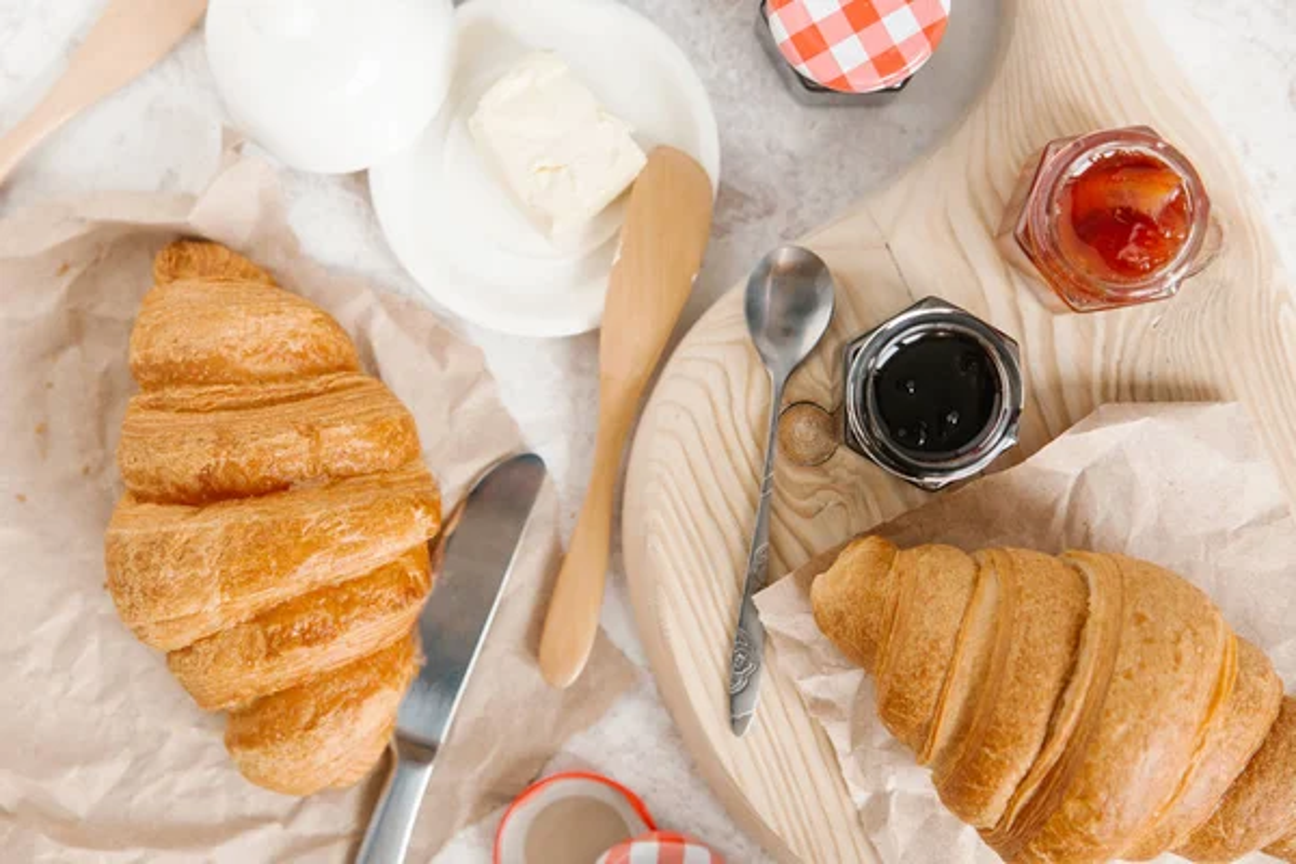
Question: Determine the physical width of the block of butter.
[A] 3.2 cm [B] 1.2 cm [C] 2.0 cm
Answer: [A]

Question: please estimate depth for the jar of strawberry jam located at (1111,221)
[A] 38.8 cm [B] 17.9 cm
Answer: [A]

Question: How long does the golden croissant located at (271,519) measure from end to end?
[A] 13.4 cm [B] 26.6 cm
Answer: [A]

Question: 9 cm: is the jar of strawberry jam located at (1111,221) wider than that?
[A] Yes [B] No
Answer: [B]

